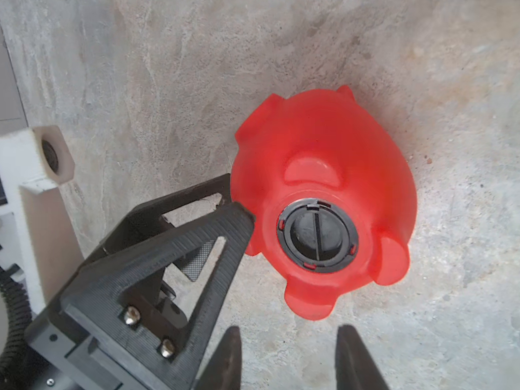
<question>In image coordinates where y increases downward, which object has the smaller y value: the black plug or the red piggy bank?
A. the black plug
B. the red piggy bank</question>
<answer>B. the red piggy bank</answer>
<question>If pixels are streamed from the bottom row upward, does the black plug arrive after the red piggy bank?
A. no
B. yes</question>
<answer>A. no</answer>
